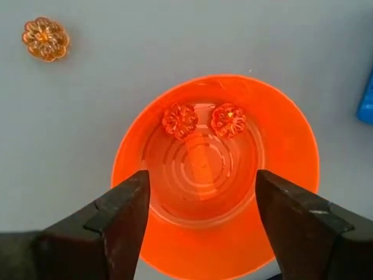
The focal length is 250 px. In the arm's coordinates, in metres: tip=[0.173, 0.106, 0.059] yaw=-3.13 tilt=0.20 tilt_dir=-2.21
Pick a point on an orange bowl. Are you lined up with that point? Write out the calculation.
Orange bowl: pixel (214, 171)
Going straight down, the gripper lands at: (183, 148)
Error right in the picture ≈ 0.023 m
Error up in the picture ≈ -0.017 m
Picture right, in the arm's axes = (cos(yaw), sin(yaw)) = (cos(-3.13), sin(-3.13)) = (-1.000, -0.012)
Picture up, in the arm's axes = (-sin(yaw), cos(yaw)) = (0.012, -1.000)
Move = error right × picture right + error up × picture up = 0.023 × (-1.000, -0.012) + (-0.017) × (0.012, -1.000) = (-0.023, 0.017) m
Goal = tip + move = (0.173, 0.106) + (-0.023, 0.017) = (0.150, 0.123) m
Distance to move = √((-0.023)² + 0.017²) = 0.029 m
Lined up (within 0.02 m)? 0.029 ≥ 0.02, so no
